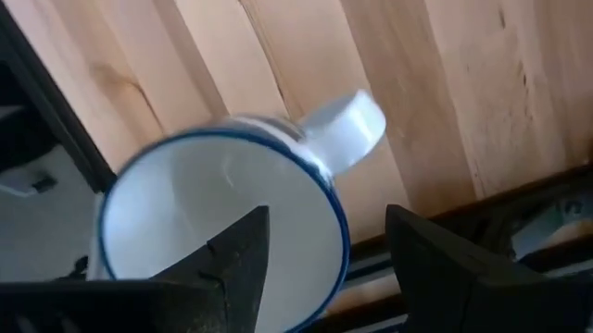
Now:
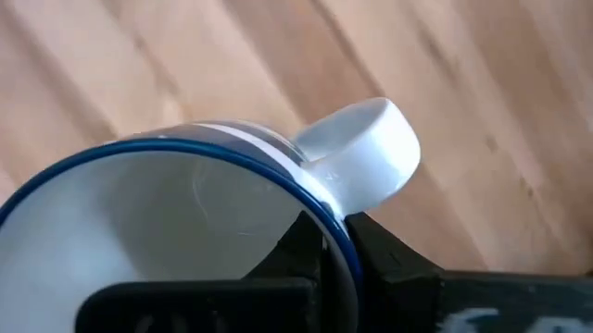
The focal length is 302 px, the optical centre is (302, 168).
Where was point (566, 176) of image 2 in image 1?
[564, 68]
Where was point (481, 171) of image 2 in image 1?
[484, 45]
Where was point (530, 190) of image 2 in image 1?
[525, 77]
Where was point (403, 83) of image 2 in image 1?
out of view
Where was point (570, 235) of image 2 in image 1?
[548, 131]
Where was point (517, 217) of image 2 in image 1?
[505, 101]
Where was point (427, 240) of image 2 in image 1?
[415, 105]
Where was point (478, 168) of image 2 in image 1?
[482, 41]
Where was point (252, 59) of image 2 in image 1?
out of view
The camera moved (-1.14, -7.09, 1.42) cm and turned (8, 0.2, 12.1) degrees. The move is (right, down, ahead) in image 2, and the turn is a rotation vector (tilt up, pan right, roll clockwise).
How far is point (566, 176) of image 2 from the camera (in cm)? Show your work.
Same point in image 1: (564, 68)
Lens distortion: small
With the camera's turn undone = (564, 68) rotated by (-8, -0.2, -12.1) degrees = (529, 64)
Parallax in y = 64 − 176 = -112 px
Pixels from centre = 64 − 168 = -104 px
Depth = (focal length × move down − pixels from centre × move ahead) ÷ parallax = (302 × (-7.09) − (-104) × 1.42) ÷ (-112) = (-2141.18 − (-147.68)) ÷ (-112) = -1993.5 ÷ (-112) = 17.8 cm
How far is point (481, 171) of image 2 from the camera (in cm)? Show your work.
Same point in image 1: (484, 45)
Lens distortion: small
With the camera's turn undone = (484, 45) rotated by (-8, -0.2, -12.1) degrees = (449, 59)
Parallax in y = 59 − 171 = -112 px
Pixels from centre = 59 − 168 = -109 px
Depth = (focal length × move down − pixels from centre × move ahead) ÷ parallax = (302 × (-7.09) − (-109) × 1.42) ÷ (-112) = (-2141.18 − (-154.78)) ÷ (-112) = -1986.4 ÷ (-112) = 17.7 cm
